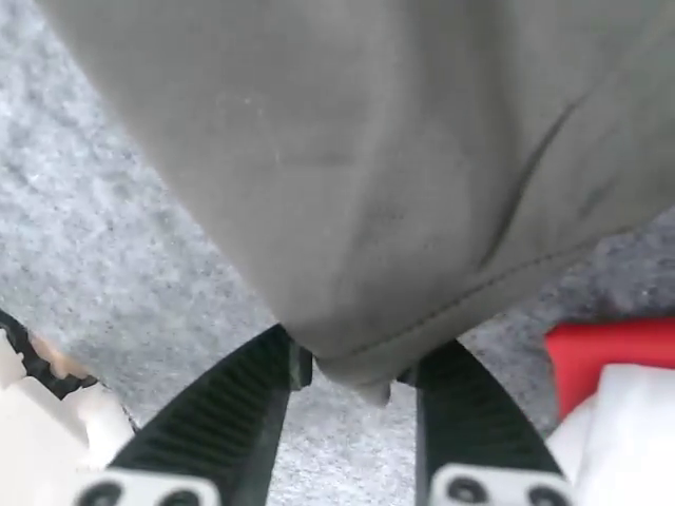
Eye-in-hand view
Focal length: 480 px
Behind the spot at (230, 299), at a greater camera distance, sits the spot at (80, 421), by 4.7 cm.
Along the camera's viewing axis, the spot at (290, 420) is 19.4 cm out.
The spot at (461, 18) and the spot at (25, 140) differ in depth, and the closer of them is the spot at (461, 18).
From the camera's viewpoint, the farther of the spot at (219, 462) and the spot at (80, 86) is the spot at (80, 86).
